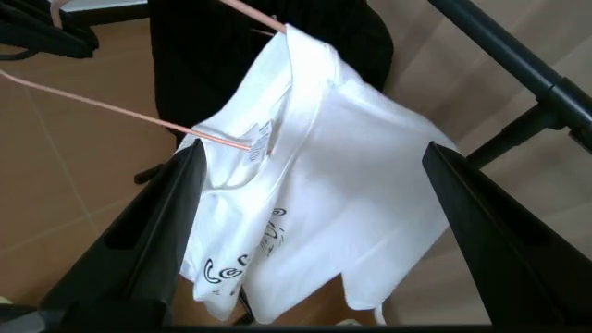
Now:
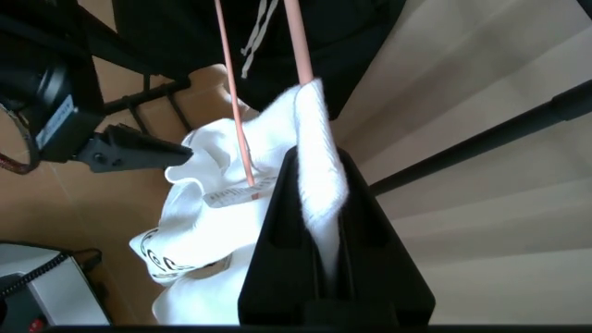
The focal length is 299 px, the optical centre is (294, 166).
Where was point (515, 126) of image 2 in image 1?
[482, 154]
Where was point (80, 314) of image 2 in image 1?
out of view
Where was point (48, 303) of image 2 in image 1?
out of view
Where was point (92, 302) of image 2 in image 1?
out of view
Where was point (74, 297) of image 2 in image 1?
out of view
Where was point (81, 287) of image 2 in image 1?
out of view
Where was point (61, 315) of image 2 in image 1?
out of view
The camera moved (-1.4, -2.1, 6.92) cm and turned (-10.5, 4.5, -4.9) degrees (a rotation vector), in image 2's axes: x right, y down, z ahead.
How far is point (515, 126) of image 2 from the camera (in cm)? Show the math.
In image 1: (482, 154)
Lens distortion: small
Corrected for the turn = (482, 154) rotated by (10.5, -4.5, 4.9) degrees = (456, 115)
Parallax in x = 456 - 515 = -59 px
Pixels from centre = 456 - 294 = 162 px
Depth = (focal length * move right - pixels from centre * move ahead) / parallax = (299 * (-1.4) - 162 * 6.92) / (-59) = (-418.6 - 1121.04) / (-59) = -1539.64 / (-59) = 26.1 cm
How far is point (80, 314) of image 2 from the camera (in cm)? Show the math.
In image 1: out of view, so can't triangulate
Estimated depth ~ 75.7 cm
